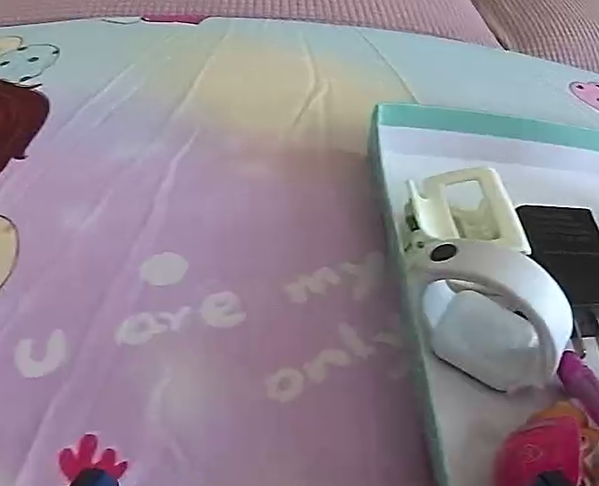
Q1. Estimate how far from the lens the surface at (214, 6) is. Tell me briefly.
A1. The depth of the surface at (214, 6) is 44.1 cm.

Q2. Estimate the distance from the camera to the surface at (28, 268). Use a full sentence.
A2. The distance between the lens and the surface at (28, 268) is 21.8 cm.

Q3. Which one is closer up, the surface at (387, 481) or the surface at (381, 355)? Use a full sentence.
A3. The nearer to the camera, of the surface at (387, 481) and the surface at (381, 355), is the surface at (387, 481).

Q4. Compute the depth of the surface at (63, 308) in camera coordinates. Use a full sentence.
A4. In camera coordinates, the surface at (63, 308) has a depth of 20.5 cm.

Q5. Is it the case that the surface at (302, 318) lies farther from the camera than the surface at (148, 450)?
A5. yes

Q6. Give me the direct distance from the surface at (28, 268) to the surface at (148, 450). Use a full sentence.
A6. Between the surface at (28, 268) and the surface at (148, 450), the distance is 10.3 cm.

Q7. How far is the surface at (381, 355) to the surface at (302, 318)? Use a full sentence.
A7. The actual distance between the surface at (381, 355) and the surface at (302, 318) is close to 3.4 cm.

